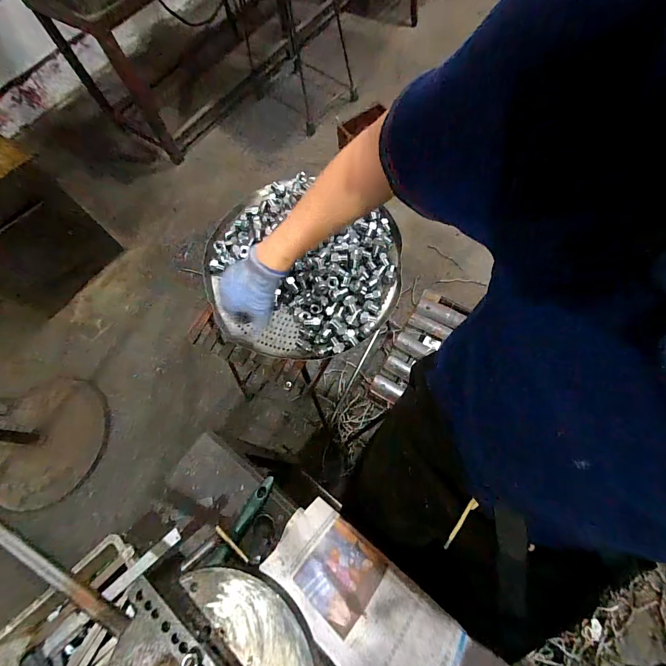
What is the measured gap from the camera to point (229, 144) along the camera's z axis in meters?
1.786

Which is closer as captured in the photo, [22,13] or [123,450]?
[123,450]

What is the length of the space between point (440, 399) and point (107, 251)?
1641mm

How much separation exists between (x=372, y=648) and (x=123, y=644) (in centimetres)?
25.0

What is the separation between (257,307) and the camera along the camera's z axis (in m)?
0.465

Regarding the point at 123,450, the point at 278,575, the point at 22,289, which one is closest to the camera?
the point at 278,575

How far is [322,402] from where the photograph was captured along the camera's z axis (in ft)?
4.071

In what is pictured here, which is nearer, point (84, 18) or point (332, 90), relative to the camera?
point (84, 18)

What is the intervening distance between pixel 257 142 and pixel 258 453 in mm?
1534

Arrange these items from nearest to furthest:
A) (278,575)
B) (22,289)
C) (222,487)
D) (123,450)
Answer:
(278,575) < (222,487) < (123,450) < (22,289)

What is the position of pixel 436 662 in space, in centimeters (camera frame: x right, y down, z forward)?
(11.2, 35.8, 37.5)

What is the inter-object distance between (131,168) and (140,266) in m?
0.704

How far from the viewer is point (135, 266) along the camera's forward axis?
160.1 cm

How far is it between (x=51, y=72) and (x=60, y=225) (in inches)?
47.98

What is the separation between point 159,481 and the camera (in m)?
1.300

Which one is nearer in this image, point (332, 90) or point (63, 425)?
point (63, 425)

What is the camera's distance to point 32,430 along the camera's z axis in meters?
1.226

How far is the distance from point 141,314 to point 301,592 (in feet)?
4.980

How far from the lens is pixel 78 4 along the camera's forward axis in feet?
4.152

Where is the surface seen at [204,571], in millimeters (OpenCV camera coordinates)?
(-122, 227, 329)

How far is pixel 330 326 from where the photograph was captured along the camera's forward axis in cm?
58.7

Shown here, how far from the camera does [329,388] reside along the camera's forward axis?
1269mm

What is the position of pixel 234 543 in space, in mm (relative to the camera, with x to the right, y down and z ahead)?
(-126, 270, 443)
